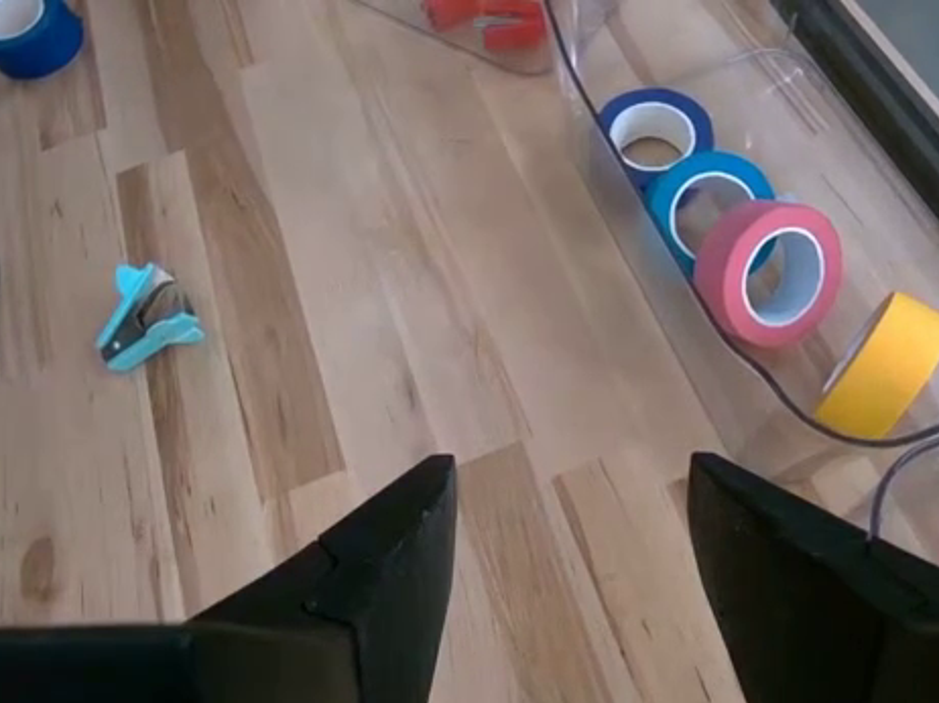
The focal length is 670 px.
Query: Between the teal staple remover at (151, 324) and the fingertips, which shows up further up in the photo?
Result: The teal staple remover at (151, 324).
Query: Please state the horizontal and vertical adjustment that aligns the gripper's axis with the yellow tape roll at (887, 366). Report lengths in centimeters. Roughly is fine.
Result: 13 centimeters to the right / 3 centimeters down.
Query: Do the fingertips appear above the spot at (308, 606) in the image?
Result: Yes.
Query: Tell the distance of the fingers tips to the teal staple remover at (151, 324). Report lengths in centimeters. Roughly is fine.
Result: 31 centimeters.
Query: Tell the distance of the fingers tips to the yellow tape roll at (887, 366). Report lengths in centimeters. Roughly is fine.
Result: 19 centimeters.
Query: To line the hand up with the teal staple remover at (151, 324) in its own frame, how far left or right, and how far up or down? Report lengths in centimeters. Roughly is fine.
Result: 20 centimeters to the left / 4 centimeters down.
